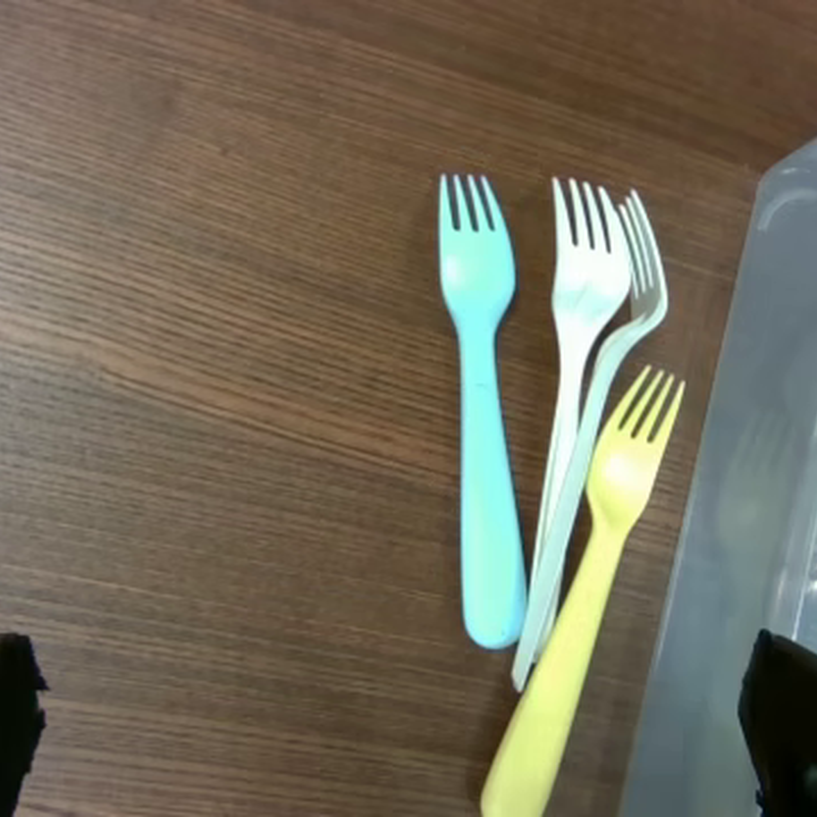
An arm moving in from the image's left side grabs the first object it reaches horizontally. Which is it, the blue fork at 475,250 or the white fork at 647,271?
The blue fork.

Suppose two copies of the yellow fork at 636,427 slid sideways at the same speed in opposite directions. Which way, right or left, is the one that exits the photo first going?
Right.

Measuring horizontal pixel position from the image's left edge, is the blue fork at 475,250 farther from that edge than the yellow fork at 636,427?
No.

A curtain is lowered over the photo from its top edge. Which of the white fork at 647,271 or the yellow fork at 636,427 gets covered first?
The white fork.

